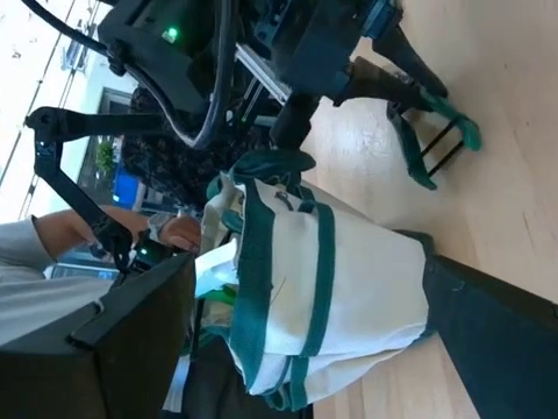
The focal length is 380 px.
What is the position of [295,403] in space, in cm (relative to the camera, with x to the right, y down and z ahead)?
(1.0, 11.7, 22.8)

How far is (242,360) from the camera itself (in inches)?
8.31

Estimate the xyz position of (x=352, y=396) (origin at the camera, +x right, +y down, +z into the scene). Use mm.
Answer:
(64, 162, 328)

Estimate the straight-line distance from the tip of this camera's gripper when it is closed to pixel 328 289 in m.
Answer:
0.10

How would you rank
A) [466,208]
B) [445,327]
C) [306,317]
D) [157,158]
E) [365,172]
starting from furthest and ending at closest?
[157,158] > [365,172] > [466,208] > [306,317] > [445,327]

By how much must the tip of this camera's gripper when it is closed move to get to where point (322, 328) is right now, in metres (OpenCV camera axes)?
(0.013, 0.046, 0.094)

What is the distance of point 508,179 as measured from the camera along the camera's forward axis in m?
0.23

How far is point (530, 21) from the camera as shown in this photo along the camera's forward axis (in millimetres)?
230

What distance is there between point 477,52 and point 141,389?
29.4cm

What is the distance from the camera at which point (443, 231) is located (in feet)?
0.87

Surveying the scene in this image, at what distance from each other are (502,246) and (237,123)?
0.67 metres

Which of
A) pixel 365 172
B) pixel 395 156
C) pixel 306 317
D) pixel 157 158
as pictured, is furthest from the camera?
pixel 157 158

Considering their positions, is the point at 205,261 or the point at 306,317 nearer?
the point at 306,317

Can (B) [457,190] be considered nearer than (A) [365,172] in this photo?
Yes

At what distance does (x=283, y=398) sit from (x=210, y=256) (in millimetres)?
104

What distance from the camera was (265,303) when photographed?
7.88 inches

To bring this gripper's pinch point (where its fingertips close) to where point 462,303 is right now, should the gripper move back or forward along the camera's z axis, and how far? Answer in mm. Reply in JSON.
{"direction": "back", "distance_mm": 21}

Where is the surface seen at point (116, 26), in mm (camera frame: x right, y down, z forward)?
(-96, -108, 221)

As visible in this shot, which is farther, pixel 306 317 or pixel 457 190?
pixel 457 190

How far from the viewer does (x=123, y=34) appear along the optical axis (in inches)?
8.77

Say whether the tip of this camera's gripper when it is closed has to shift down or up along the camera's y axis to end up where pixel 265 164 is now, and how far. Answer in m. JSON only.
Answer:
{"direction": "up", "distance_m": 0.049}

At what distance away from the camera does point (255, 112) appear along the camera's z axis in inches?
30.84

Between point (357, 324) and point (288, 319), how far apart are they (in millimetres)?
39

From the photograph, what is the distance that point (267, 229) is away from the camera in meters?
0.21

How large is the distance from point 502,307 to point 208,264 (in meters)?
0.22

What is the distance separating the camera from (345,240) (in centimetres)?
21.6

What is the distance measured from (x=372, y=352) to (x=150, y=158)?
1813mm
